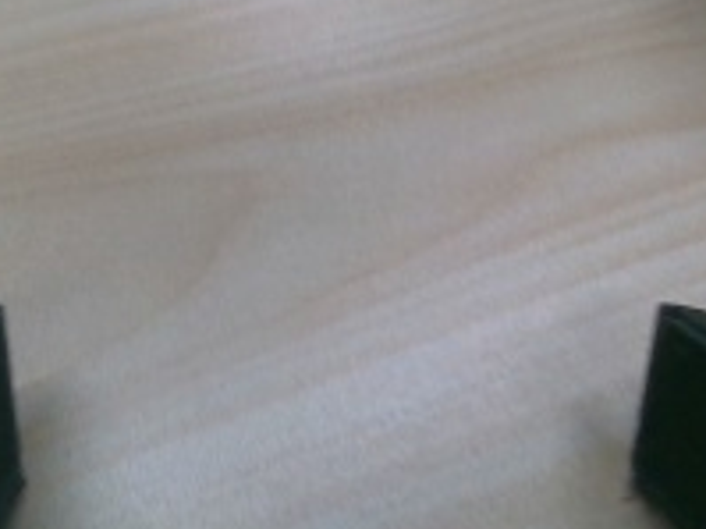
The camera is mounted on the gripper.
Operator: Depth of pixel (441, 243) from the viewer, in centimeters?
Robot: I'd estimate 12.1 centimeters.
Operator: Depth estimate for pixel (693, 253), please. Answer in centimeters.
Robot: 12.5 centimeters.
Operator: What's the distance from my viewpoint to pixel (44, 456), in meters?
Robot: The depth is 0.097 meters.
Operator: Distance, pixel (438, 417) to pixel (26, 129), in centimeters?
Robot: Roughly 8.0 centimeters.
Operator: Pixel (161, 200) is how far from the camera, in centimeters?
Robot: 11.9 centimeters.
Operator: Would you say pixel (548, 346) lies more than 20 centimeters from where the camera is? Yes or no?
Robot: no
